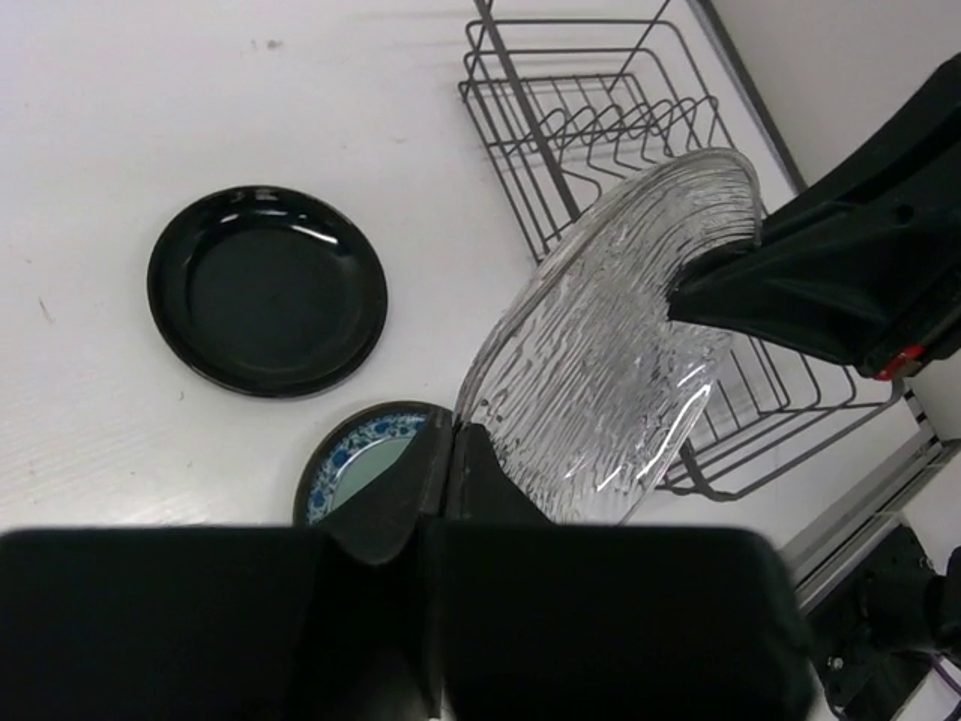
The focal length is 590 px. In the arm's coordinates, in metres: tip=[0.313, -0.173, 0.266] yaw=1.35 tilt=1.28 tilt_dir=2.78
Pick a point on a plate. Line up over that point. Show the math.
Plate: at (268, 286)
Going straight down, the gripper lands at: (303, 523)
Gap right in the picture ≈ -0.041 m
Gap up in the picture ≈ 0.153 m
Picture right, in the arm's axes = (cos(yaw), sin(yaw)) = (cos(1.35), sin(1.35)) = (0.219, 0.976)
Picture up, in the arm's axes = (-sin(yaw), cos(yaw)) = (-0.976, 0.219)
Move = gap right × picture right + gap up × picture up = -0.041 × (0.219, 0.976) + 0.153 × (-0.976, 0.219) = (-0.158, -0.007) m
New position = tip + move = (0.313, -0.173) + (-0.158, -0.007) = (0.155, -0.180) m
Length of the move = √((-0.158)² + (-0.007)²) = 0.158 m
Lined up before moving (within 0.02 m)? 0.158 ≥ 0.02, so no
